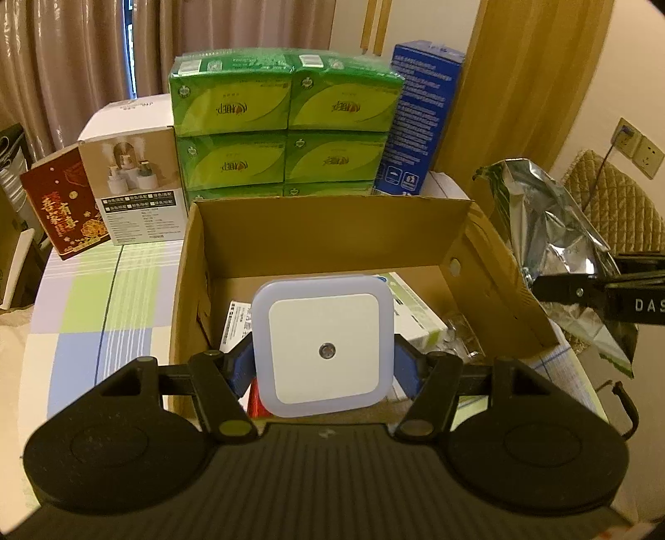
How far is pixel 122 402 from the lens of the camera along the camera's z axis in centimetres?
5.9

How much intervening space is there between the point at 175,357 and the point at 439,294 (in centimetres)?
35.1

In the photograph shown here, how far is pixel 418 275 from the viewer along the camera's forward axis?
0.434 metres

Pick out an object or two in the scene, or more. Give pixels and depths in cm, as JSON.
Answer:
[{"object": "checked tablecloth", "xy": [104, 299], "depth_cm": 33.4}]

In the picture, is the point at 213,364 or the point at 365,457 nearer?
the point at 365,457

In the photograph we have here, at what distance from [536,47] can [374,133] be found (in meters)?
0.504

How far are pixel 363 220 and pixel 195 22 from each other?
3.652ft

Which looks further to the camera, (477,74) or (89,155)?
(477,74)

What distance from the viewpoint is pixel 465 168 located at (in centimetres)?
66.1

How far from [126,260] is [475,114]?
70.1cm

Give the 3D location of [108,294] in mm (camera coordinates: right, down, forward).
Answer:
(-293, 40, 340)

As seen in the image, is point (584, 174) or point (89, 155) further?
point (584, 174)

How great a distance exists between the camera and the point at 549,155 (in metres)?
0.723

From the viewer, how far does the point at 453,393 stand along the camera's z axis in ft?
0.241

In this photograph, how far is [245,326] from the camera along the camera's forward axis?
0.319 m

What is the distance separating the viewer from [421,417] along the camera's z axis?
6.5 cm

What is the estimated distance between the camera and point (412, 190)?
0.455 m

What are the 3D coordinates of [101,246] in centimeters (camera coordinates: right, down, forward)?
(-34.7, -2.8, 38.6)
